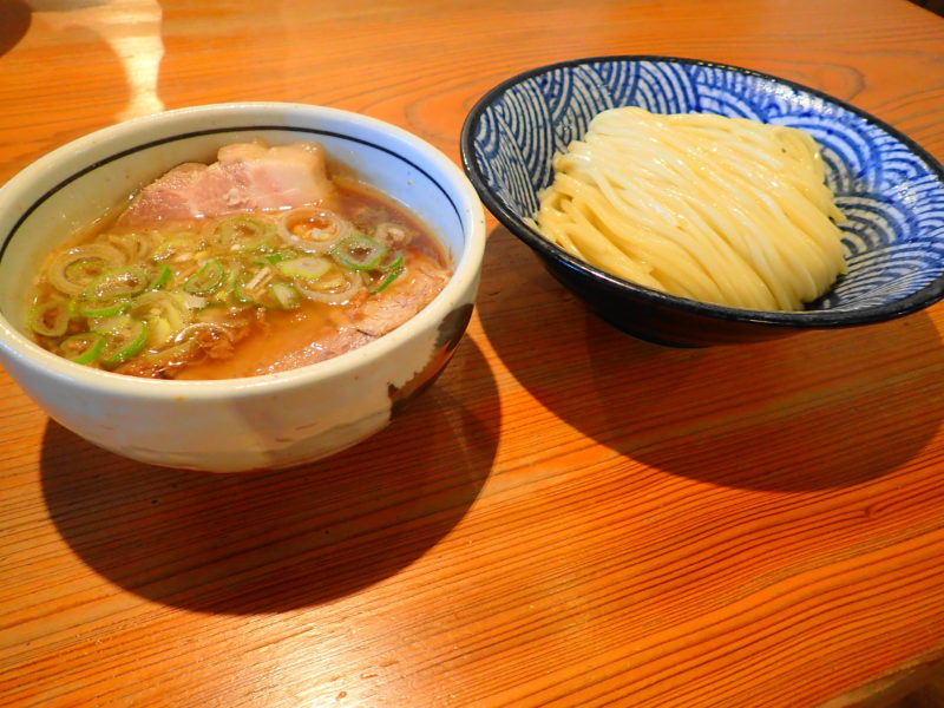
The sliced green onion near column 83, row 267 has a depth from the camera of 28.7 cm.
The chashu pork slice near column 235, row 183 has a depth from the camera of 31.8 cm.
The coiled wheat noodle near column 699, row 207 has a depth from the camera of 36.3 cm.
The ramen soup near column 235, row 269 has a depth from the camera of 29.9 cm.
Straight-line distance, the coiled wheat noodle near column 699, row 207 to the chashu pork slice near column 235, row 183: 18.6 cm.
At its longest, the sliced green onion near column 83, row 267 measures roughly 2.5 cm.
